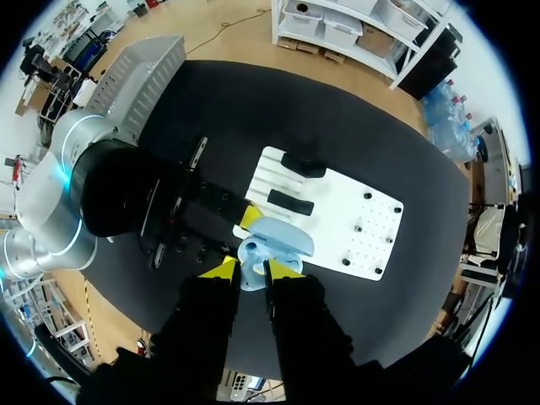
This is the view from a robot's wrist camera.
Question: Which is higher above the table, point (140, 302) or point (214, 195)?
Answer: point (214, 195)

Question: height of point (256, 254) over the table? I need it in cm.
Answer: approximately 16.2 cm

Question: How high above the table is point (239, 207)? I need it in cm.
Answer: approximately 15.9 cm

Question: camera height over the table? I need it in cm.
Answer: approximately 29.1 cm

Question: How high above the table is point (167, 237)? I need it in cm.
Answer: approximately 15.2 cm

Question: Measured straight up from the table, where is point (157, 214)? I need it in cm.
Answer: approximately 15.8 cm

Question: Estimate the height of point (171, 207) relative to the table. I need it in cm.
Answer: approximately 15.6 cm

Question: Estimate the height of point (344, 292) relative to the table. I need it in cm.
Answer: approximately 0.0 cm

